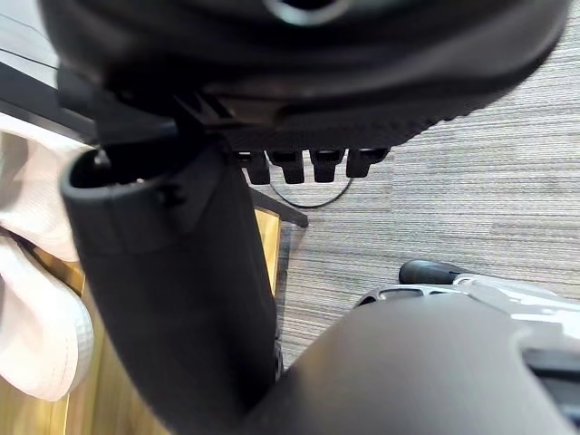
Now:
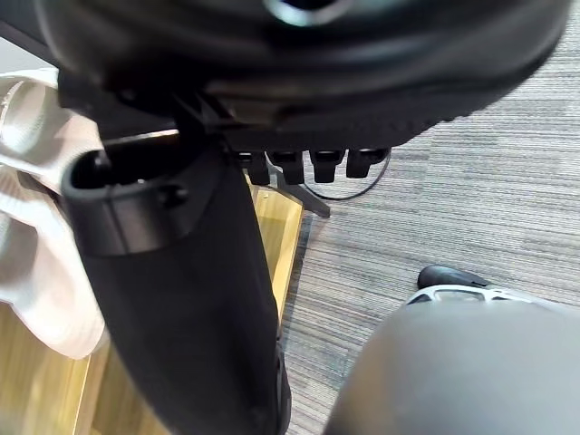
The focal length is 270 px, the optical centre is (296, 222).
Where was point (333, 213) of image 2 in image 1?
[310, 221]
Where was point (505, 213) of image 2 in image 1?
[471, 202]
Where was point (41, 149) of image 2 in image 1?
[1, 192]
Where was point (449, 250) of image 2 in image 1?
[425, 244]
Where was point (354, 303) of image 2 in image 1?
[341, 306]
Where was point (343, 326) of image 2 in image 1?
hidden
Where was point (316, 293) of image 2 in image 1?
[304, 302]
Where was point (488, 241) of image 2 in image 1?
[459, 231]
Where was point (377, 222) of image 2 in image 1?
[354, 225]
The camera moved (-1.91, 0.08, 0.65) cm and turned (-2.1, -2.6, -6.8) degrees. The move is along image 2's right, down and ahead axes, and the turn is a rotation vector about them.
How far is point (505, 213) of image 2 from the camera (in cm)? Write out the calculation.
Same point in image 1: (471, 202)
Lens distortion: small
Corrected for the turn = (471, 202) rotated by (2.1, 2.6, 6.8) degrees = (491, 214)
Shift in x = 491 − 505 = -14 px
Pixels from centre = 491 − 296 = 195 px
Depth = (focal length × move right − pixels from centre × move ahead) ÷ shift = (270 × (-1.91) − 195 × 0.65) ÷ (-14) = (-515.7 − 126.75) ÷ (-14) = -642.45 ÷ (-14) = 45.9 cm
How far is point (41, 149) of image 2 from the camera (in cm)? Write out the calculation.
Same point in image 1: (1, 192)
Lens distortion: too large to triangulate
Estimated depth ≈ 21.8 cm
